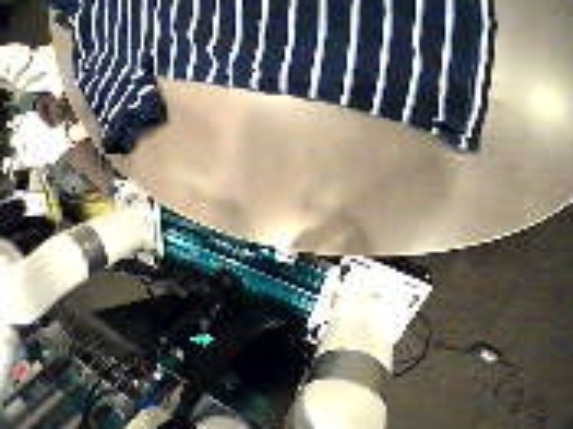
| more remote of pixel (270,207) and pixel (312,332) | Pixel (312,332). |
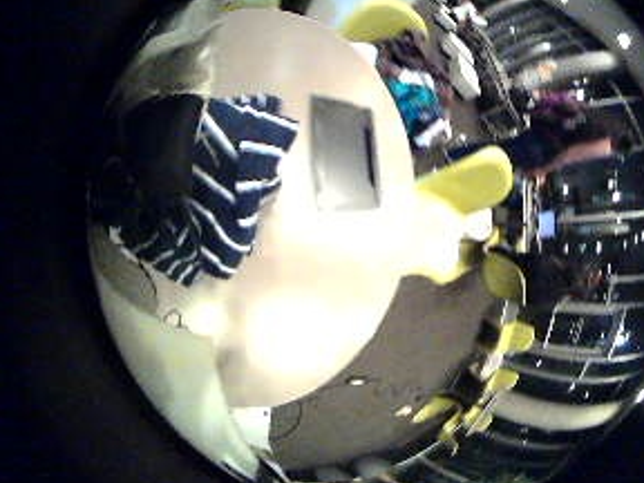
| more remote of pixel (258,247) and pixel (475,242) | Pixel (475,242). |
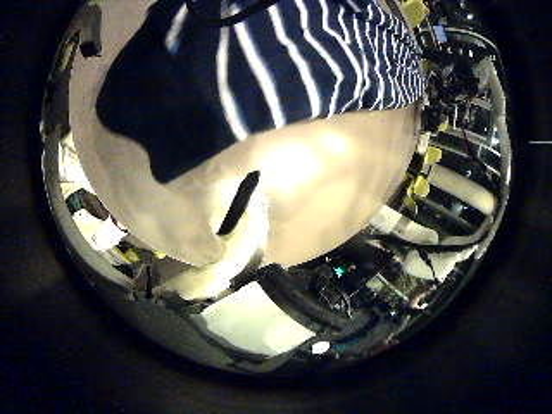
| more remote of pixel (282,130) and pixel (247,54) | Pixel (282,130). |
